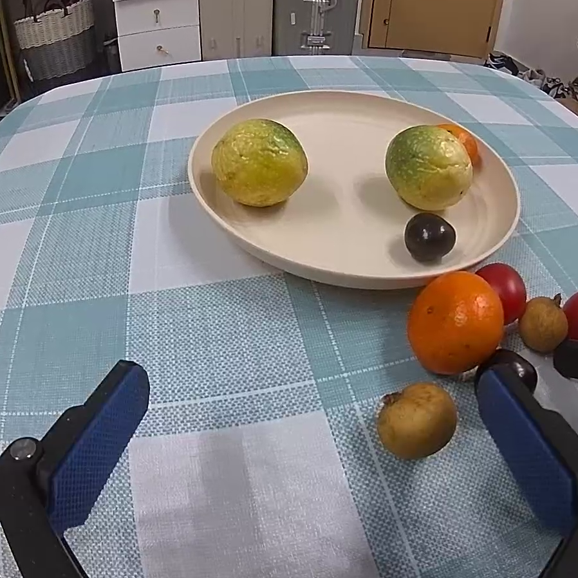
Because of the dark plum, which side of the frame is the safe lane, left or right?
Left
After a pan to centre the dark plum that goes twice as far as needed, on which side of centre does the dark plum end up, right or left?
Left
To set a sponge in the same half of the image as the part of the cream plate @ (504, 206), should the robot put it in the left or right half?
Right
